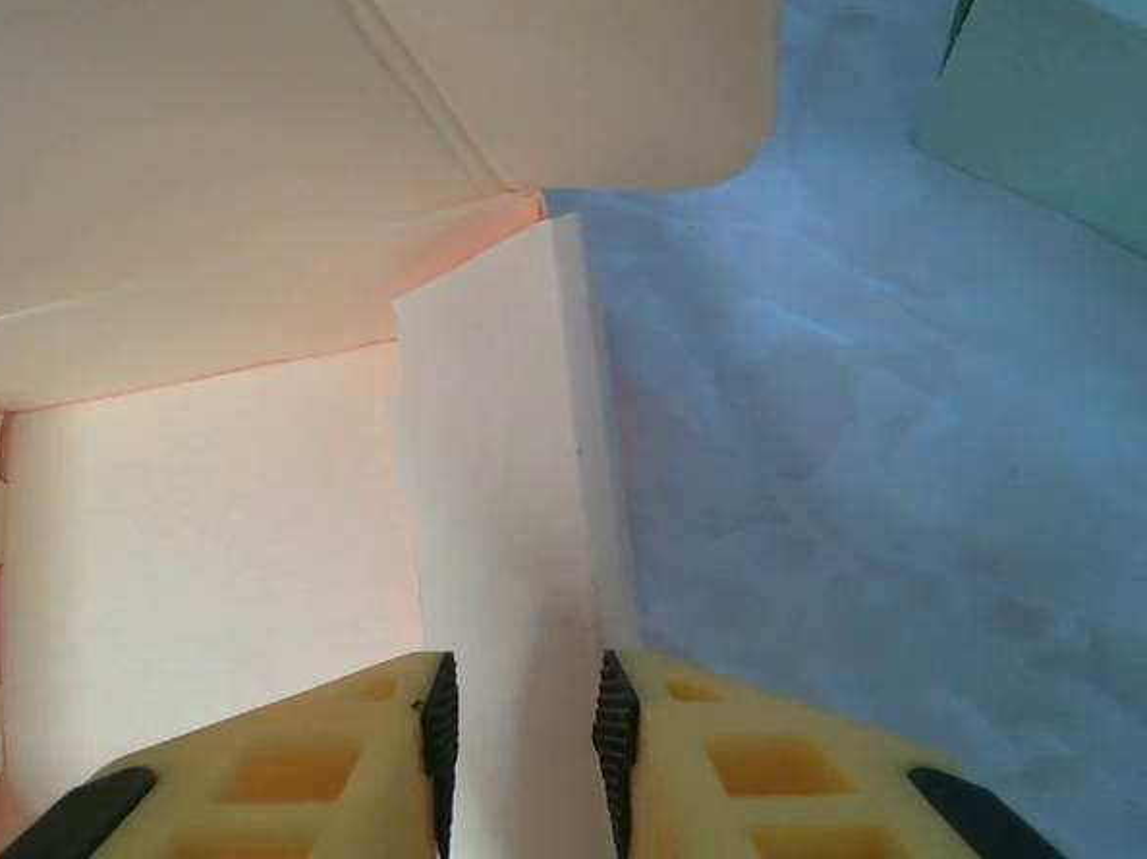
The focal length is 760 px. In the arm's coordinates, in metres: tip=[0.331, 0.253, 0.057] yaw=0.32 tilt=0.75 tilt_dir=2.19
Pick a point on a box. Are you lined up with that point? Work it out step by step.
Box: pixel (493, 514)
Spot straight below the gripper: (551, 683)
Gap right in the image ~ -0.009 m
Gap up in the image ~ 0.023 m
Image right, in the arm's axes = (cos(yaw), sin(yaw)) = (cos(0.32), sin(0.32)) = (0.949, 0.315)
Image up, in the arm's axes = (-sin(yaw), cos(yaw)) = (-0.315, 0.949)
Move = gap right * image right + gap up * image up = -0.009 * (0.949, 0.315) + 0.023 * (-0.315, 0.949) = (-0.016, 0.019) m
Goal = tip + move = (0.331, 0.253) + (-0.016, 0.019) = (0.315, 0.272) m
Distance to move = sqrt((-0.016)**2 + 0.019**2) = 0.025 m
Lined up (within 0.02 m)? 0.025 >= 0.02, so no
